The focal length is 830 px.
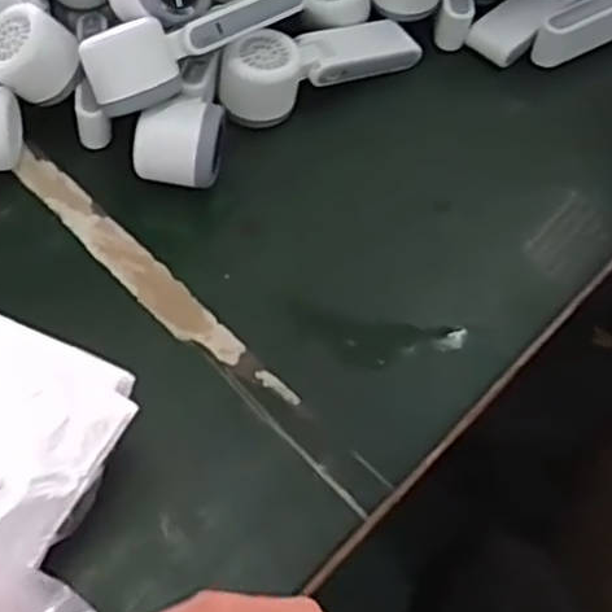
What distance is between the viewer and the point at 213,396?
501mm

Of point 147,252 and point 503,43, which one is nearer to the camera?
point 147,252

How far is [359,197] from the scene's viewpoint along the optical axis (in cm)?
62.2

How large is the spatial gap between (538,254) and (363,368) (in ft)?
0.48

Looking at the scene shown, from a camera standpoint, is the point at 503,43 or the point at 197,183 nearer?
the point at 197,183

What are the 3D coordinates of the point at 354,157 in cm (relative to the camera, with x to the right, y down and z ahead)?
(3.5, -11.3, 62.7)

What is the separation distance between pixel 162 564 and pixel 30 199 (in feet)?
0.83

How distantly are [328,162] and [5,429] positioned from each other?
0.32 metres

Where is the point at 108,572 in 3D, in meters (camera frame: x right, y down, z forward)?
(-0.103, 0.133, 0.443)

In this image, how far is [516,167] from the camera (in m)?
0.68

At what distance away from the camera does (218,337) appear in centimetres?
51.9

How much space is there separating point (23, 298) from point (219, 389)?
0.444 feet

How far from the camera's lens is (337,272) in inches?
24.95

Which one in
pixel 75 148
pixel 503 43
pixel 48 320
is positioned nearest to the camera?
pixel 48 320

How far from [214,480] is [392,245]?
227 millimetres

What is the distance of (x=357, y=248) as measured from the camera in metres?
0.63

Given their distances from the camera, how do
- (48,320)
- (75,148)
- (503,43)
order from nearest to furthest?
(48,320), (75,148), (503,43)

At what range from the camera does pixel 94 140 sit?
1.883 ft

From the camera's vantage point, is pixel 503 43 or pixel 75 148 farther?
pixel 503 43

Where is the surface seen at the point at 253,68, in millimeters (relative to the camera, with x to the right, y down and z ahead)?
(-37, -168, 567)

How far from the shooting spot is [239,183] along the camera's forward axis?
57.7cm

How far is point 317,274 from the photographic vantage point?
0.64 metres

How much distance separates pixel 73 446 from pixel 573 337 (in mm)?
1138
